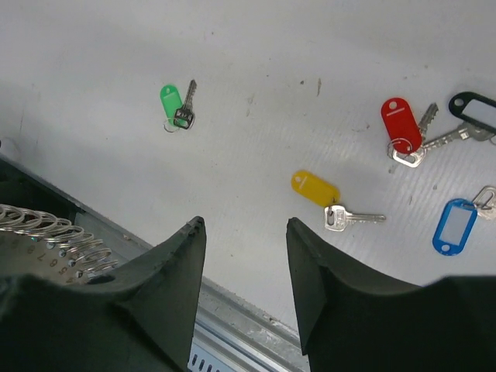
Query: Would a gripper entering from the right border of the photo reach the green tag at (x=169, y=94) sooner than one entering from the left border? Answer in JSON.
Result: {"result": "no"}
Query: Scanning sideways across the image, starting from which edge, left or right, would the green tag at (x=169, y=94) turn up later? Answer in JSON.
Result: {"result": "right"}
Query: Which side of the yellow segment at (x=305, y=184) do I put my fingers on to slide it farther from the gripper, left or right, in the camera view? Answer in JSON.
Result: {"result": "left"}
